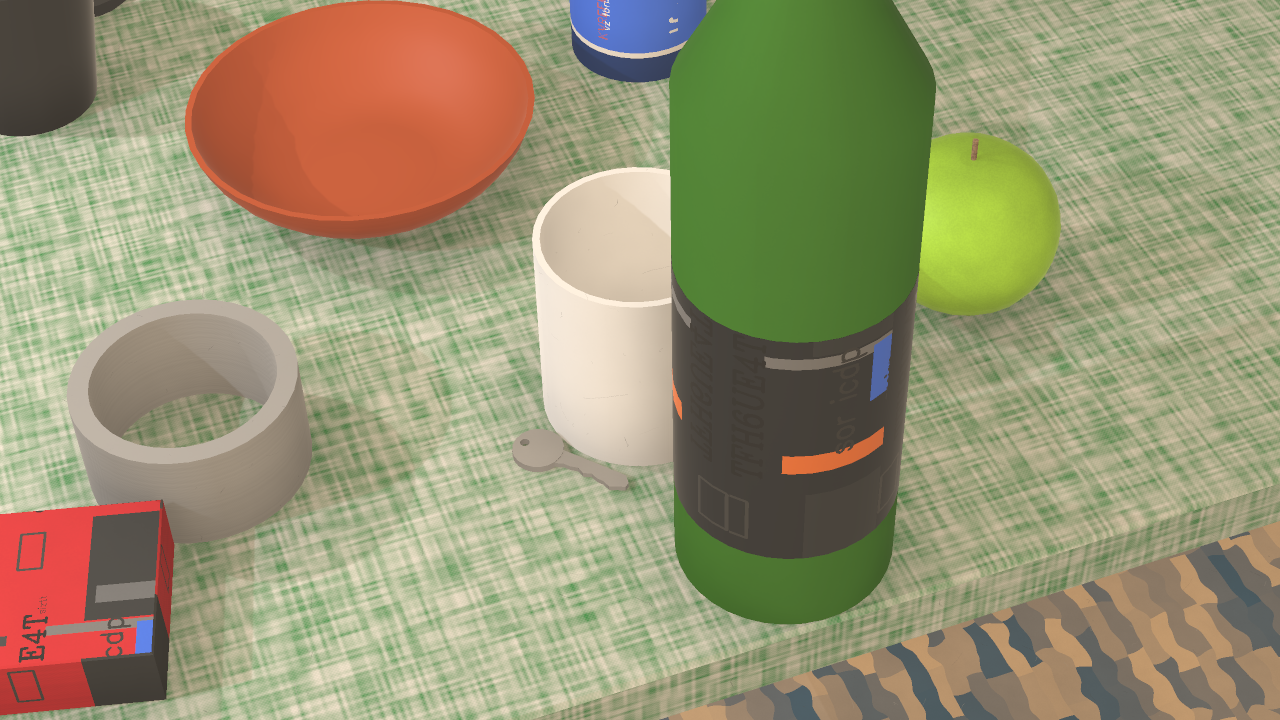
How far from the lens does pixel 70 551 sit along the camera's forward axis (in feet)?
2.865

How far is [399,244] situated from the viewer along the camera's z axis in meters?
1.038

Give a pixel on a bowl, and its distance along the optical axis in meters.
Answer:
[360, 117], 1.097 meters

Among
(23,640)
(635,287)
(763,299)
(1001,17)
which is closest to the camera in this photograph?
(763,299)

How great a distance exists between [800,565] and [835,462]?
0.057 m

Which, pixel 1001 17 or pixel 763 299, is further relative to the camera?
pixel 1001 17

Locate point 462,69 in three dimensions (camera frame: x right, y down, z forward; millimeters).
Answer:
(-86, -141, 1094)

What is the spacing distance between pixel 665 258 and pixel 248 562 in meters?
0.217

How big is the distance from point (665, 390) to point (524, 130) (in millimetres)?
179

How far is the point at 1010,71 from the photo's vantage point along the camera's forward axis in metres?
1.119

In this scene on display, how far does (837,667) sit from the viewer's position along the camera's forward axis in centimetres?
162.1

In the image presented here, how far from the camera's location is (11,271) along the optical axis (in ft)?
3.379

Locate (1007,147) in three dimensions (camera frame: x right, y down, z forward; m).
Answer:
(0.158, -0.091, 0.969)

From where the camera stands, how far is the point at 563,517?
920 millimetres

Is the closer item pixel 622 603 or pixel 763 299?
pixel 763 299

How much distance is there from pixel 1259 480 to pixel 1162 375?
0.222ft

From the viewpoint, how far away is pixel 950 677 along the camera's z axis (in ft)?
5.292

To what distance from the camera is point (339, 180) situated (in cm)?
106.4
